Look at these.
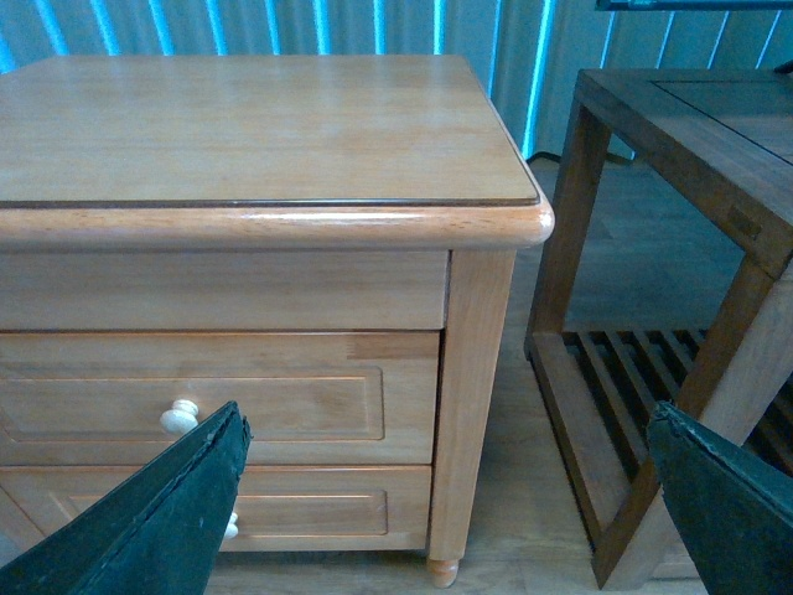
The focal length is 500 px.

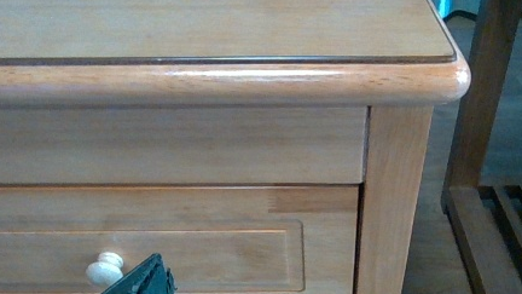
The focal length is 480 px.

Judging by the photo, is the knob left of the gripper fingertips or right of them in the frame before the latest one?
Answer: left
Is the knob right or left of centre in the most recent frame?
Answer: left
